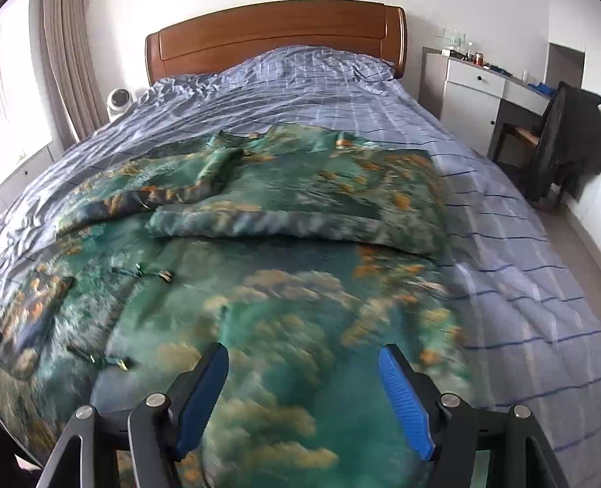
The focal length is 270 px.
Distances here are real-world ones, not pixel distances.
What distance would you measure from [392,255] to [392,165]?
145mm

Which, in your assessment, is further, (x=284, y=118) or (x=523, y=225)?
(x=284, y=118)

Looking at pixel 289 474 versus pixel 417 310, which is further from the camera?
pixel 417 310

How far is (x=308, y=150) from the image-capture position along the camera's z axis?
0.41m

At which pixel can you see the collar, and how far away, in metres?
(238,141), 0.464 metres

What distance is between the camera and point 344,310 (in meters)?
0.17

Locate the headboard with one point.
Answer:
[273,34]

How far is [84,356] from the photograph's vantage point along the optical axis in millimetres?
151

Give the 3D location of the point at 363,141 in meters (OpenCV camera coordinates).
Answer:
(0.101, -0.170, 0.410)

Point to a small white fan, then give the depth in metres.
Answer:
(118,100), 1.618 metres

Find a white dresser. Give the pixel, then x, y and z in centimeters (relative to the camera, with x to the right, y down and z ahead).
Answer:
(477, 87), at (103.3, -97.3, 113.1)

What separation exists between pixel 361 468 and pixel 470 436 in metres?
0.08

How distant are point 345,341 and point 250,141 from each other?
1.371 feet

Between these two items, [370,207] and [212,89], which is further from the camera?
[212,89]

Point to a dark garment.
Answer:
(573, 126)

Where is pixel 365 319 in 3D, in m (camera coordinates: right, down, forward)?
(0.042, 0.048, 0.165)

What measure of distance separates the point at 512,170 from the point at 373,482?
2384 mm

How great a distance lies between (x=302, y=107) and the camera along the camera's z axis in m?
0.74

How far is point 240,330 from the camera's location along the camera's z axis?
161 mm

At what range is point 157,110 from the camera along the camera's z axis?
1.04 meters

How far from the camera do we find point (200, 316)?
0.564 feet

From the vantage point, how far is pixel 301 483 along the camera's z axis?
96mm
